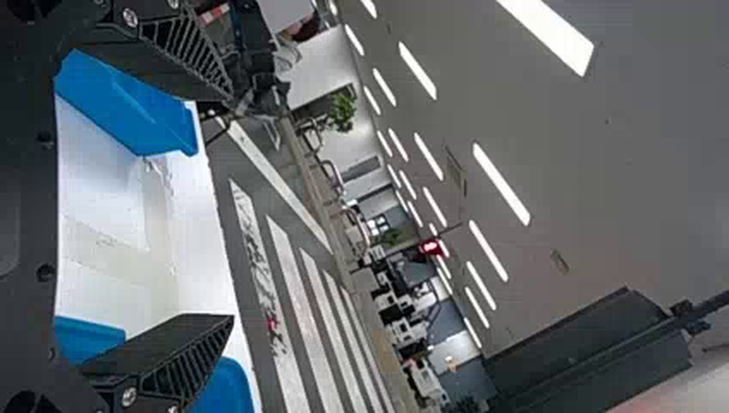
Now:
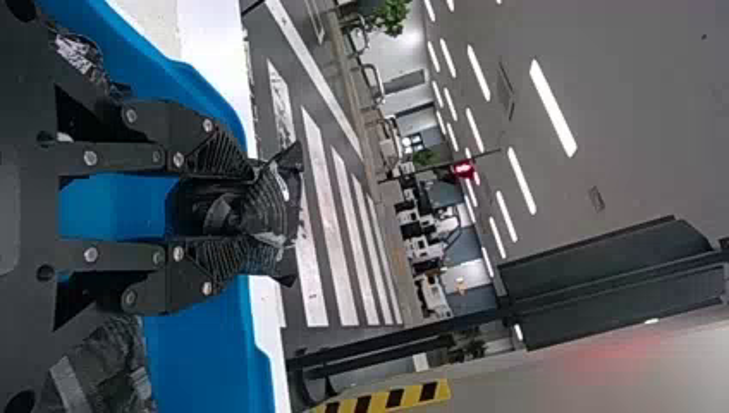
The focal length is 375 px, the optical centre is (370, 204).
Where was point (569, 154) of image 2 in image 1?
[525, 223]
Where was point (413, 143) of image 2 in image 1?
[378, 224]
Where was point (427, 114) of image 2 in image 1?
[387, 195]
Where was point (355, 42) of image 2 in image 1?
[310, 141]
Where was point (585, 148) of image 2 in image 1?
[538, 216]
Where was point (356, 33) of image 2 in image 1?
[310, 133]
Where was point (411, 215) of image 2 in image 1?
[388, 299]
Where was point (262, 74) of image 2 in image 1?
[225, 193]
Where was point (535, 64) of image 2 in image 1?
[477, 146]
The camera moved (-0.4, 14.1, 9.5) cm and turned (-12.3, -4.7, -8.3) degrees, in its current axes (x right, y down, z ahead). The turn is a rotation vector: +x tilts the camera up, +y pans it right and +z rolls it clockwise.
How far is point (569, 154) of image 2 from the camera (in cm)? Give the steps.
Same point in image 1: (525, 223)
Lens distortion: small
Corrected for the turn = (525, 223) rotated by (12.3, 4.7, 8.3) degrees = (565, 167)
Parallax in y = 167 − 154 = 13 px
Pixels from centre = 167 − 204 = -37 px
Depth = (focal length × move down − pixels from centre × move ahead) ÷ parallax = (375 × 14.1 − (-37) × 9.5) ÷ 13 = (5287.5 − (-351.5)) ÷ 13 = 5639 ÷ 13 = 433.8 cm
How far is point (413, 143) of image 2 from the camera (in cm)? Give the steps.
Same point in image 1: (378, 224)
Lens distortion: small
Corrected for the turn = (378, 224) rotated by (12.3, 4.7, 8.3) degrees = (412, 146)
Parallax in y = 146 − 143 = 3 px, too small to triangulate
Estimated depth ≈ 848.0 cm
